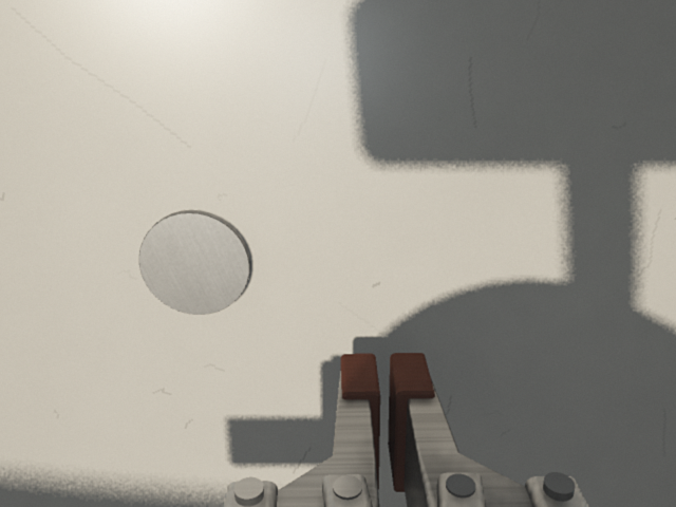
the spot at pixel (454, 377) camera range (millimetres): 145
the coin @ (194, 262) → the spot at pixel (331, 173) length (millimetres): 35
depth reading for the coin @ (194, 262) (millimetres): 133
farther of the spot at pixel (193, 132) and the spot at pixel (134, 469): spot at pixel (134, 469)
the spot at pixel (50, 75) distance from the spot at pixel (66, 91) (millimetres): 4
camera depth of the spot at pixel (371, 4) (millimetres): 116
